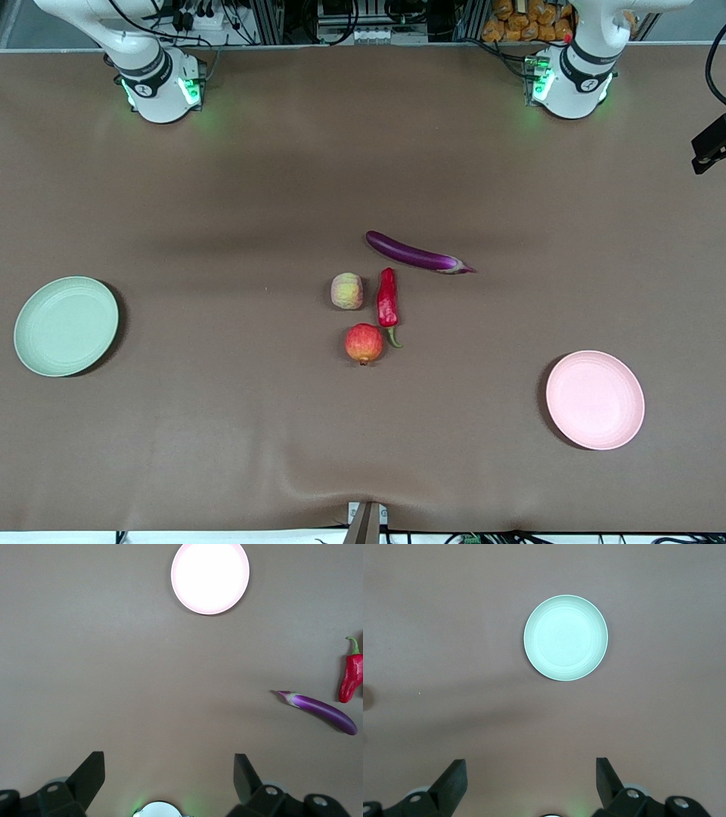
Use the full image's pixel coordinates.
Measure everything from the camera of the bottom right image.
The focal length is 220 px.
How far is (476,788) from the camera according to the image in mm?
663

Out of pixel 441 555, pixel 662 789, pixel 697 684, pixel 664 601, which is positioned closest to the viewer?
pixel 441 555

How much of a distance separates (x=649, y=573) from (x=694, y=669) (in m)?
0.303

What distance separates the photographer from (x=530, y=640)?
585 mm

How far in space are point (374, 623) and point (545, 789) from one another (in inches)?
26.43

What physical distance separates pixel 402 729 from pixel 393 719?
3.7 centimetres

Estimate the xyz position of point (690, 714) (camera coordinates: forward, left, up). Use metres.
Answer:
(0.654, -0.435, -0.101)

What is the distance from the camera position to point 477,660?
60.1 cm

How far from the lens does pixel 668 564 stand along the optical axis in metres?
0.580

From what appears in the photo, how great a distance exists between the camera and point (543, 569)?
569 millimetres

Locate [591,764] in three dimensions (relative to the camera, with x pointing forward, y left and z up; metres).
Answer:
(0.666, -0.138, -0.254)

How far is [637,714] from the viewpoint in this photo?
647 mm

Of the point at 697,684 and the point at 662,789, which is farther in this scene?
the point at 662,789

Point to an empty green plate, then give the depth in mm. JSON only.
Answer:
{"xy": [565, 638], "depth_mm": 596}

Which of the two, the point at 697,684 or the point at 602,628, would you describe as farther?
the point at 697,684

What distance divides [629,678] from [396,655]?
650 millimetres

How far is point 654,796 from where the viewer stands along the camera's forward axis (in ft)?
2.277

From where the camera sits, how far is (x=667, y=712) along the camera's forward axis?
25.58 inches
